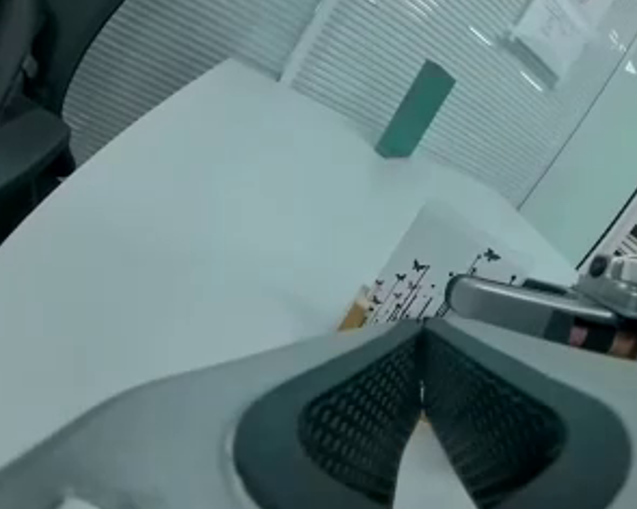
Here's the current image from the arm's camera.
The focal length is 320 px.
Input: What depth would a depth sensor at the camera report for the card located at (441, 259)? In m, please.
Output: 0.214 metres
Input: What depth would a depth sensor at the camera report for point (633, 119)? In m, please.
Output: 0.959 metres
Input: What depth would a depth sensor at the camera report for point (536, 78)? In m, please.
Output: 0.829 metres
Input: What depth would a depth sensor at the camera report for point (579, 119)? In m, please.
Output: 0.947 metres
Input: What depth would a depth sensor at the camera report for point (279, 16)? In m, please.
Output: 0.713 metres
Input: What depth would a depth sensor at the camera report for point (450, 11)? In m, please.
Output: 0.695 metres
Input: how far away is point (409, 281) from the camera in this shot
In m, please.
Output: 0.223 metres
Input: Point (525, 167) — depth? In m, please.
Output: 1.075 metres
